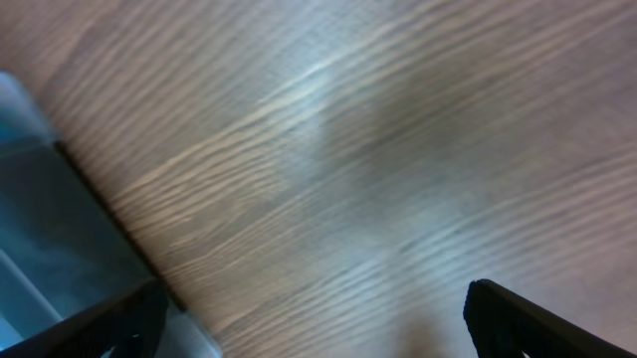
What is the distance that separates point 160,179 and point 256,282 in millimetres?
132

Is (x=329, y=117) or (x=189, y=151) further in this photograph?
(x=189, y=151)

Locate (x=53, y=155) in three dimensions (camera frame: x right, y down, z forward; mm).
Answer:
(-235, -20, 286)

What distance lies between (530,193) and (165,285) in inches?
13.62

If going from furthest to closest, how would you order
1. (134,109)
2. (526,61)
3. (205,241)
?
1. (205,241)
2. (134,109)
3. (526,61)

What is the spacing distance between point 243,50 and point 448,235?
0.223 meters

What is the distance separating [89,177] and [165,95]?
0.383 ft

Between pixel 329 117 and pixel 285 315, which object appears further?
pixel 285 315

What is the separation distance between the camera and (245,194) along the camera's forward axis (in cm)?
28.4

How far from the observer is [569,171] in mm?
241

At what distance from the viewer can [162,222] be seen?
0.305 m

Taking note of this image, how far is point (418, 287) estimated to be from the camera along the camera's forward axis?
0.954ft

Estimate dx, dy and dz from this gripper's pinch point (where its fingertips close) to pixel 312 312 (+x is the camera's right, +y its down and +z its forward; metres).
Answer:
(-0.003, 0.098, 0.221)

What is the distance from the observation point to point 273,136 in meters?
0.264

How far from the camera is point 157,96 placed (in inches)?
10.47

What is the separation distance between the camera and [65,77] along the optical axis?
27.1 centimetres

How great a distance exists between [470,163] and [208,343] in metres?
0.318

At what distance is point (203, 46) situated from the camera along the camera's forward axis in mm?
248

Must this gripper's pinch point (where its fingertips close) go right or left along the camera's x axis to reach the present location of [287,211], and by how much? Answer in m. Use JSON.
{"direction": "left", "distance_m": 0.025}

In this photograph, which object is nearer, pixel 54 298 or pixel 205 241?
pixel 54 298

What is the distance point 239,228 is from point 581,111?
0.931 ft

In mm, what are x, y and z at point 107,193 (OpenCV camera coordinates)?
(-196, 15, 303)

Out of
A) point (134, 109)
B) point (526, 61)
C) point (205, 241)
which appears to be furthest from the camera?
point (205, 241)

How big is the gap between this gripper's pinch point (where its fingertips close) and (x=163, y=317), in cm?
4.5

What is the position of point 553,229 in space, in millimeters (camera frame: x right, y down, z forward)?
(192, 41, 257)

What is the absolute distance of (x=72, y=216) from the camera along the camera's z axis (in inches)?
10.91

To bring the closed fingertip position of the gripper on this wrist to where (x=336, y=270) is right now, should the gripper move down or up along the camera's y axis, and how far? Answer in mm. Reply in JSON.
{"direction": "down", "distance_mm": 51}
